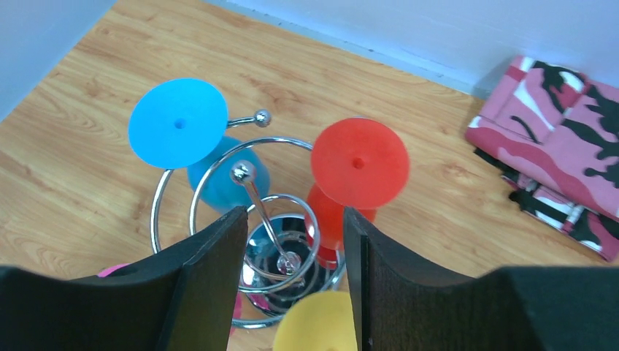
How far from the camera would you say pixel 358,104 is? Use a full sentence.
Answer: The estimated depth of pixel 358,104 from the camera is 54.2cm.
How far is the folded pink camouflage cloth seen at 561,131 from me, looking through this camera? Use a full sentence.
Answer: The distance from the camera to the folded pink camouflage cloth seen at 561,131 is 43.2cm.
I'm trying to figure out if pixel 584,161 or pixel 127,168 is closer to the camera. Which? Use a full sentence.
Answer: Between pixel 584,161 and pixel 127,168, the one closer to the camera is pixel 584,161.
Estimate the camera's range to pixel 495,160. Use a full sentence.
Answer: In camera coordinates, pixel 495,160 has a depth of 49.0cm.
